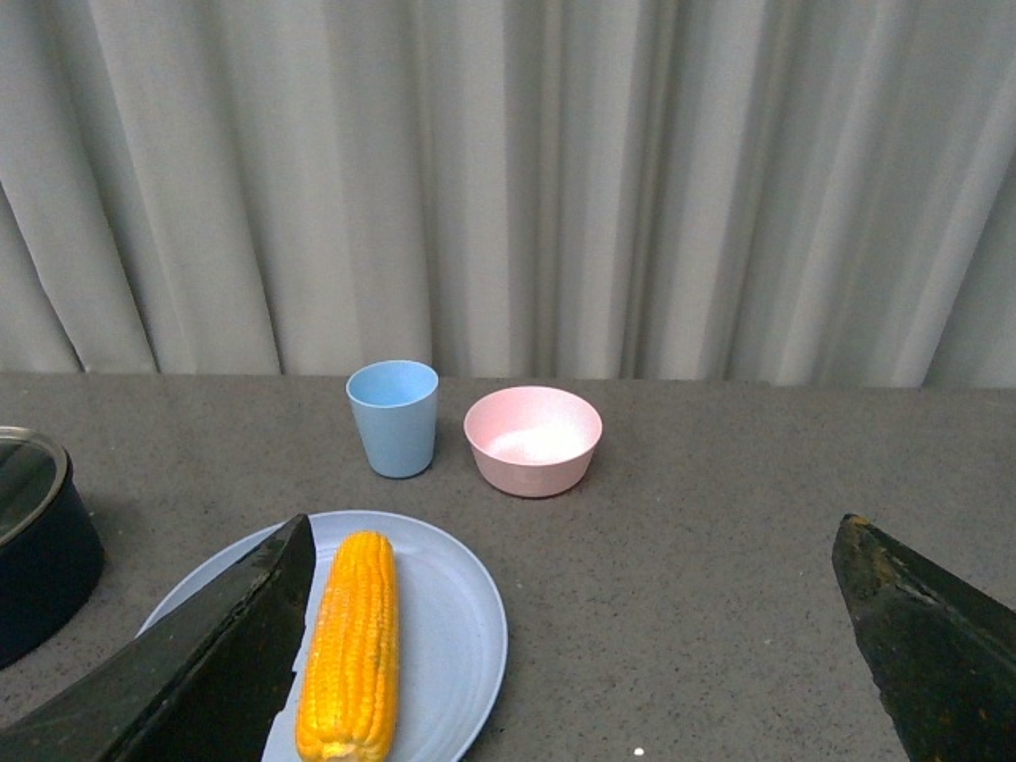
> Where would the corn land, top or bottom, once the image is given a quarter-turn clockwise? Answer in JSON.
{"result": "top"}
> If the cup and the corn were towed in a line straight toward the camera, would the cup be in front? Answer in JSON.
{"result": "no"}
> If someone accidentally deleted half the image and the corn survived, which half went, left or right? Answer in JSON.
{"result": "right"}
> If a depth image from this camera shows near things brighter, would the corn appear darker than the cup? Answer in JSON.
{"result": "no"}
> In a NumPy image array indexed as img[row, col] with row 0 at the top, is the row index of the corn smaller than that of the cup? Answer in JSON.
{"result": "no"}
